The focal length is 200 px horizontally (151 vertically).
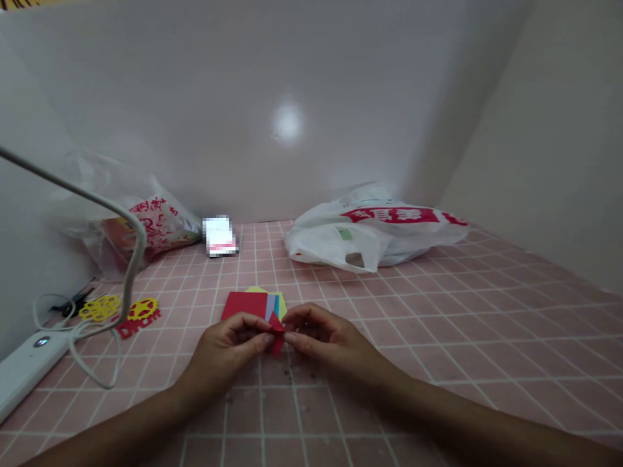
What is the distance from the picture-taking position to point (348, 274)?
44.2 centimetres

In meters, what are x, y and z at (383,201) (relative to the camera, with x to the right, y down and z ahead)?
(0.178, -0.112, 0.620)

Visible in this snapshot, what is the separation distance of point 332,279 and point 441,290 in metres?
0.172

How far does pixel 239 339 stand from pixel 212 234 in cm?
34.9

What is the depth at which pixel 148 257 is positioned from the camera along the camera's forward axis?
409 mm

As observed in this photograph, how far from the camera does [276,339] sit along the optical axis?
0.241 m

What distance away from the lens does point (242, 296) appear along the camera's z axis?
0.348 metres

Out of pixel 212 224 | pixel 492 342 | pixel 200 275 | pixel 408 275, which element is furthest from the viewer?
pixel 212 224

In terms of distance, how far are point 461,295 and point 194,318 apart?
0.447 meters

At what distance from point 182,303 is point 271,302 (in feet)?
0.556

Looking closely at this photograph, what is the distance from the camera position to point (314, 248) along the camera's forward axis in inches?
14.54

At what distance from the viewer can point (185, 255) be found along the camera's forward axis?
1.529ft

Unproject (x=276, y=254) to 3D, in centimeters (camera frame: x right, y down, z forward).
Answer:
(-8.5, 6.8, 48.8)

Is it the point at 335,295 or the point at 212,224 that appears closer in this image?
the point at 335,295

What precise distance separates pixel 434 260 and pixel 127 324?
0.616 meters

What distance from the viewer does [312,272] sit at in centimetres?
43.4

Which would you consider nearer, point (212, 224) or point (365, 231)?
point (365, 231)

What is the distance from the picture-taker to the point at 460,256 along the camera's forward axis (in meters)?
0.517

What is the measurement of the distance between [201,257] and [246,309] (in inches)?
9.15

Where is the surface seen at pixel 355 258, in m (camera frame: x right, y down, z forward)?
(0.086, 0.069, 0.471)

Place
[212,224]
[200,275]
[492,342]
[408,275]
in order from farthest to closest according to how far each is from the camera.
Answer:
1. [212,224]
2. [408,275]
3. [200,275]
4. [492,342]

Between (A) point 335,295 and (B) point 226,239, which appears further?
(B) point 226,239

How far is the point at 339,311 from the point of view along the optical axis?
356mm
